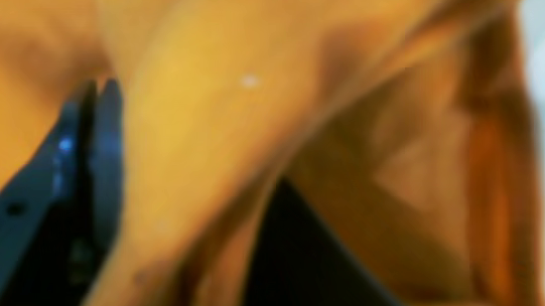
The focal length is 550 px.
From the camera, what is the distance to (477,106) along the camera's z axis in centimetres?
14.7

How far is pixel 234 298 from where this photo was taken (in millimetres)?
81

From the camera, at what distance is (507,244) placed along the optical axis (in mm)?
153

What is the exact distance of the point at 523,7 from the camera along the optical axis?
14.9cm

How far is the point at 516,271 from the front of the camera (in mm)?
155

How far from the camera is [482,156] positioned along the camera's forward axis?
0.15 m

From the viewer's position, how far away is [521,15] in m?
0.15
